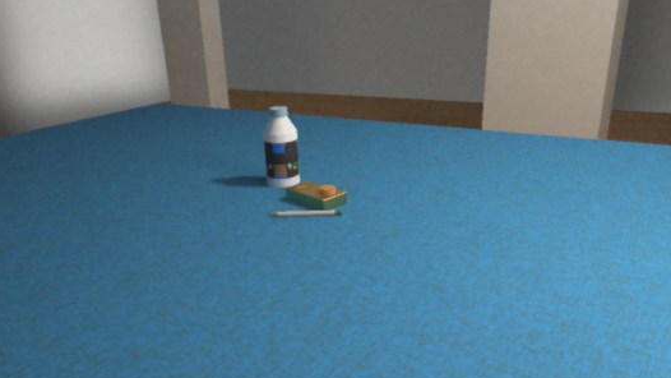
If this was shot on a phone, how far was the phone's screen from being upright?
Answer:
19 degrees
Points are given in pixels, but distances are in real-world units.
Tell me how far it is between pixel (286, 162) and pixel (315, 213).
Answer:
6 inches
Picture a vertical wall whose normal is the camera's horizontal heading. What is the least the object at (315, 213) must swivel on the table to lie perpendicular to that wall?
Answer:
89 degrees
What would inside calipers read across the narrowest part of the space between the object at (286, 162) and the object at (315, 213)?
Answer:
5 inches
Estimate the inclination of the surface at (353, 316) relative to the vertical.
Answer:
90 degrees
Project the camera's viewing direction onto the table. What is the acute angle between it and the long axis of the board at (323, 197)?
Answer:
44 degrees
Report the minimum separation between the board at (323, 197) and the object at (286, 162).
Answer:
2 inches
